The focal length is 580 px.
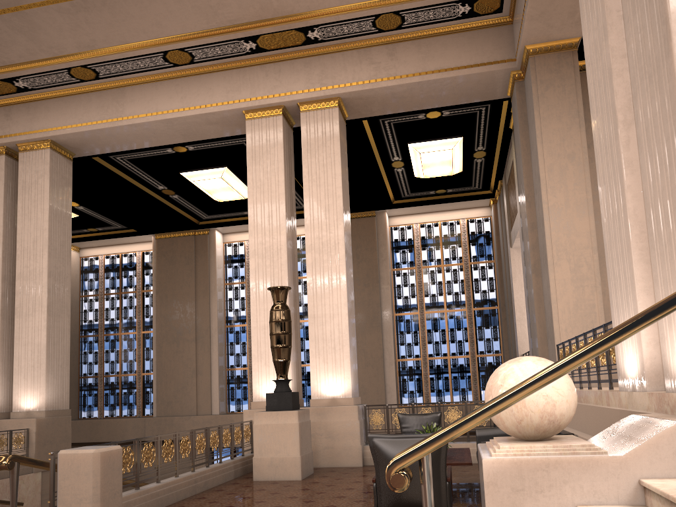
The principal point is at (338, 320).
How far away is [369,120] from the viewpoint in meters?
11.5

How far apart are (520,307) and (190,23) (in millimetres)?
9245

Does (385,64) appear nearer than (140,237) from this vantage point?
Yes

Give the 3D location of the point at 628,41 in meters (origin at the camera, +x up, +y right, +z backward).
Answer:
(1.78, 1.85, -3.70)

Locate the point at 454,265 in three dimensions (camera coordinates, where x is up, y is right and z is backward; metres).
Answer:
(1.58, 3.38, -16.87)

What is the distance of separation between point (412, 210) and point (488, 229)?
2252 millimetres

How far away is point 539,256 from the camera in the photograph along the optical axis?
30.5ft

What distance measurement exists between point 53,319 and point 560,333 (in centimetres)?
914

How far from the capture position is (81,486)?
15.4 ft

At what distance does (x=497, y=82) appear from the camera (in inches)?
394

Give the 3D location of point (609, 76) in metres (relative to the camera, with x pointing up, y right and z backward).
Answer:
(1.75, 1.95, -4.17)

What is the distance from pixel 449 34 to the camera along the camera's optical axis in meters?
9.84

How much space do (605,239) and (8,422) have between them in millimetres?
10412

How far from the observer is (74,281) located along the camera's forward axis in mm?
19099

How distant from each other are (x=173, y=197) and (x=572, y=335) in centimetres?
1100

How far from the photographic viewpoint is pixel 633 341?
159 inches

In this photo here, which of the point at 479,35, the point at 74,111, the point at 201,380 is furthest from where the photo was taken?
the point at 201,380

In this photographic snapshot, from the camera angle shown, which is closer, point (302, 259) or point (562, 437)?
point (562, 437)

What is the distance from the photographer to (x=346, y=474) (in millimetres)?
8372

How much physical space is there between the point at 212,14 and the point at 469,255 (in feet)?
32.7

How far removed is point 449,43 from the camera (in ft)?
32.2

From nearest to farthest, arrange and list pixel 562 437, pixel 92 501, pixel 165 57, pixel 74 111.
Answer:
pixel 562 437 → pixel 92 501 → pixel 165 57 → pixel 74 111

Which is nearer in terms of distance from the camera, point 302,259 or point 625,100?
point 625,100
